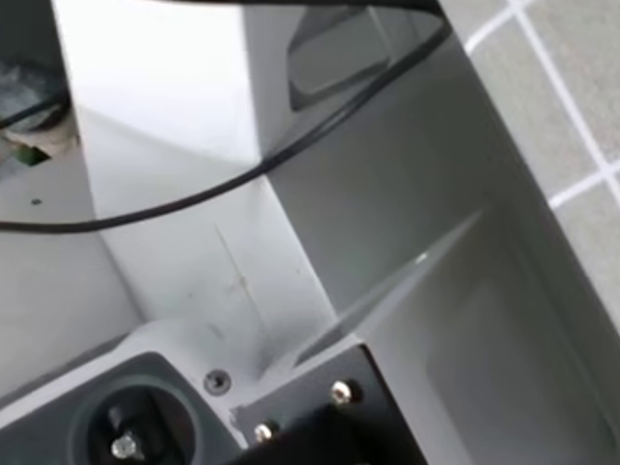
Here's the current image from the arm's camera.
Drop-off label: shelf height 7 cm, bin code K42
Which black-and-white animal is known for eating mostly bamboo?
The giant panda
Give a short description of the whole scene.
The view looks down on smooth white and grey panels, with a thin black cable curving across them. Dark parts with shiny metal screws sit near the bottom edge. Tiles with pale lines between them show at the upper right.
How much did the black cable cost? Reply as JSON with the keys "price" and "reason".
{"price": null, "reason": "The photo can't show what the cable cost."}
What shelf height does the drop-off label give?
7 cm
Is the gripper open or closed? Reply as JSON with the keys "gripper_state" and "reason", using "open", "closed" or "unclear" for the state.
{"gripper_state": "unclear", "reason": "No gripper fingers can be clearly made out, so the state can't be told."}
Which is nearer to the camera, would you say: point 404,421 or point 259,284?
point 404,421
